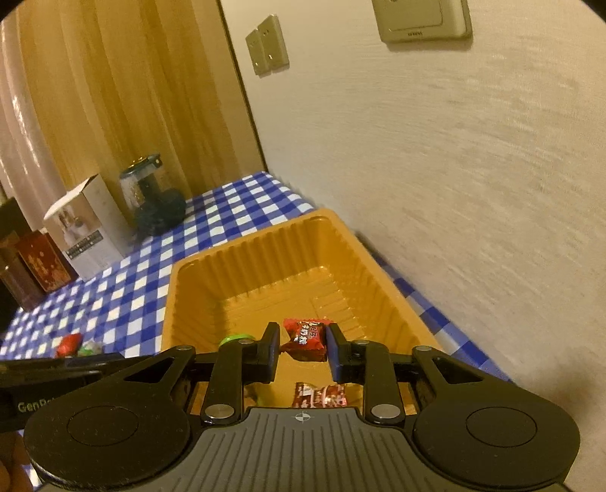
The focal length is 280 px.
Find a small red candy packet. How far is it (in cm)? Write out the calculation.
Pixel: (306, 346)
Edge pixels: (303, 361), (308, 319)
Apparent span = √((308 - 303)² + (361 - 319)²) = 42 px
Real span ≈ 2.1 cm
Distance from the camera = focal length × real span / apparent span = 280 × 2.1 / 42 = 14.0 cm
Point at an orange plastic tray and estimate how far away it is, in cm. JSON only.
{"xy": [303, 267], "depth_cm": 36.2}
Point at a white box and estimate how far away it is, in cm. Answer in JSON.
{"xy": [85, 223], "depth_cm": 45.9}
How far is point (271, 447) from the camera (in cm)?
4.7
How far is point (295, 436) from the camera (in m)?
0.050
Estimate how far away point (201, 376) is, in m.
0.084
